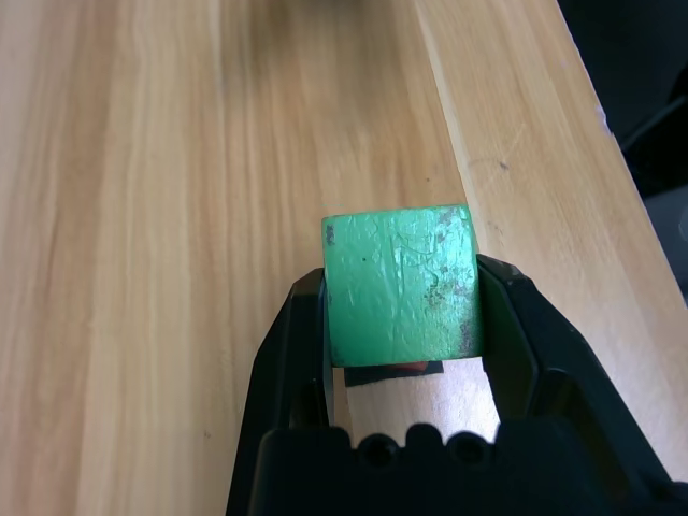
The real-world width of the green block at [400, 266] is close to 3.8 cm.
